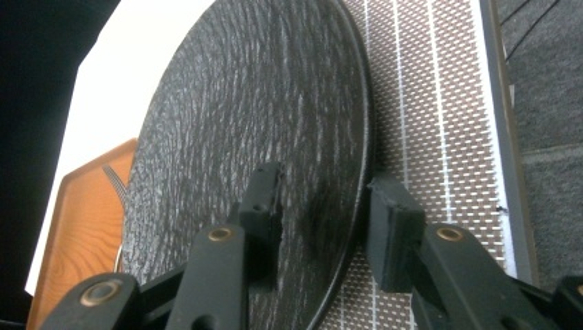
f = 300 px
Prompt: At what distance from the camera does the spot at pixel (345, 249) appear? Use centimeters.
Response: 7.8 centimeters.

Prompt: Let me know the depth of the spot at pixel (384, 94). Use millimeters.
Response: 115 millimeters.

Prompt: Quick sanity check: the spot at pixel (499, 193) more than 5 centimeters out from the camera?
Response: Yes.

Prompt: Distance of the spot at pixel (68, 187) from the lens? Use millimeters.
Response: 492 millimeters.

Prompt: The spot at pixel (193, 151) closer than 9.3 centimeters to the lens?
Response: No.

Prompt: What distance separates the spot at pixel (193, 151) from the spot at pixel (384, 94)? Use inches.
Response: 4.9 inches.

